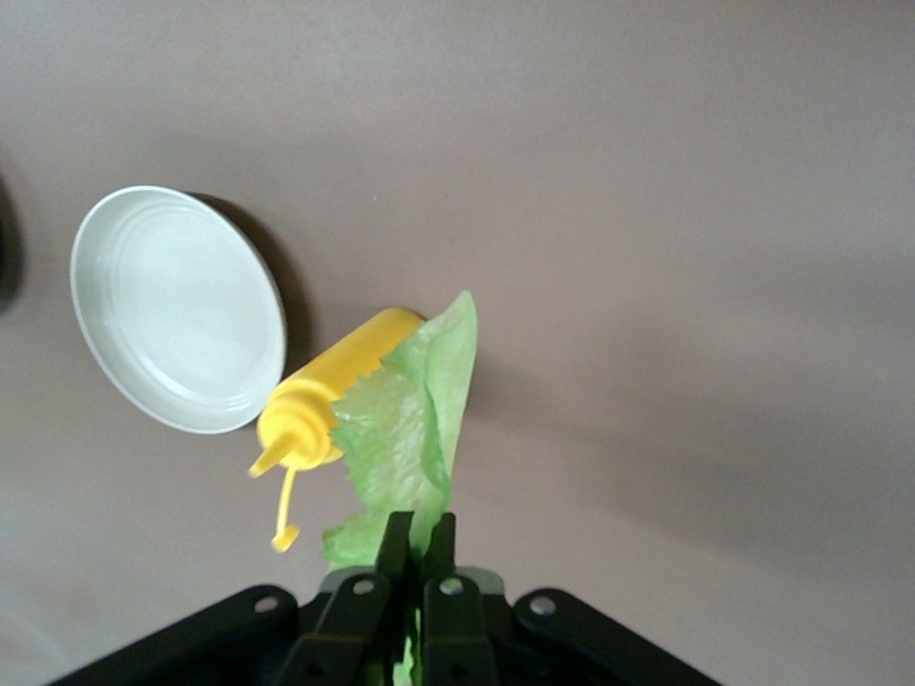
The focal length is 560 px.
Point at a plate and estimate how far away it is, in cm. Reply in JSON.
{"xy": [176, 299], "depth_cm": 44.2}
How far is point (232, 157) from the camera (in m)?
0.391
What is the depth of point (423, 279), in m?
0.377
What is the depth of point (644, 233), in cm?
32.5
